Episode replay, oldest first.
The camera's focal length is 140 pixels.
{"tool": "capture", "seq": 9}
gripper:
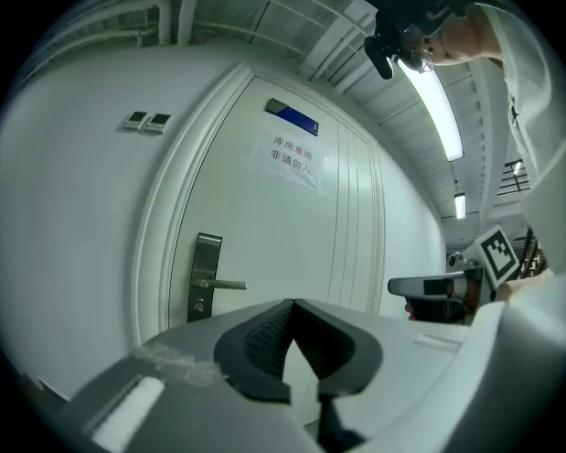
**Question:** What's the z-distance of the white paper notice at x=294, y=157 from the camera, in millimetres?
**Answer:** 559

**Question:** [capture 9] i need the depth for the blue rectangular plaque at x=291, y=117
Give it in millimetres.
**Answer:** 591

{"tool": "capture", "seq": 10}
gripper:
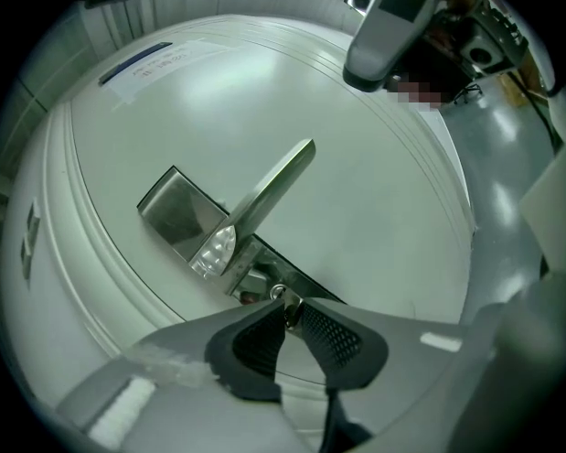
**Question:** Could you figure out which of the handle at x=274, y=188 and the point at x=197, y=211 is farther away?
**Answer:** point at x=197, y=211

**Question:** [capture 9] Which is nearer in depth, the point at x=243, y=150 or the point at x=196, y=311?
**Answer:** point at x=196, y=311

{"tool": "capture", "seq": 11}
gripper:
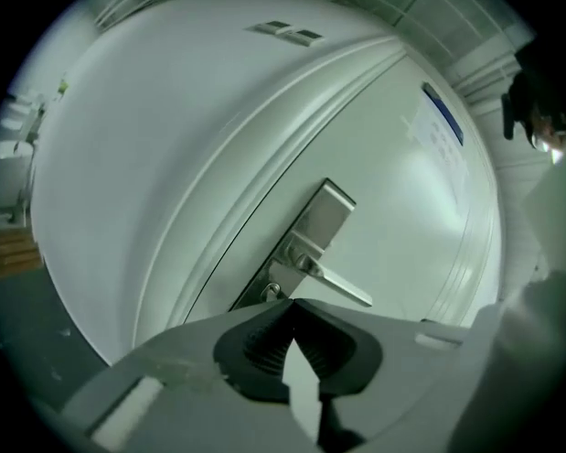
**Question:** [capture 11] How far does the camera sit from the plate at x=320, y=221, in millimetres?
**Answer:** 210

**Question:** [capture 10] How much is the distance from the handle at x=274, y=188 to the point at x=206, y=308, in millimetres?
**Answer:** 140

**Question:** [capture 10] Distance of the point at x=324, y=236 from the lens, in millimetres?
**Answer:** 163

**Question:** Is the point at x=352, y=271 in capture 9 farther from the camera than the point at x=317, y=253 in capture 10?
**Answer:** yes

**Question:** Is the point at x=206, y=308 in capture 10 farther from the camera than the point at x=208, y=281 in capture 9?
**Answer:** no

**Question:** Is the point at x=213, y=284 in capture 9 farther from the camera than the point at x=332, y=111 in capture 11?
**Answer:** yes

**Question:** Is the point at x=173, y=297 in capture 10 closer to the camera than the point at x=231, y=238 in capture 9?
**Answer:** yes

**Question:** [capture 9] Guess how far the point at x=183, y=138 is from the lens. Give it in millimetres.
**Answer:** 358

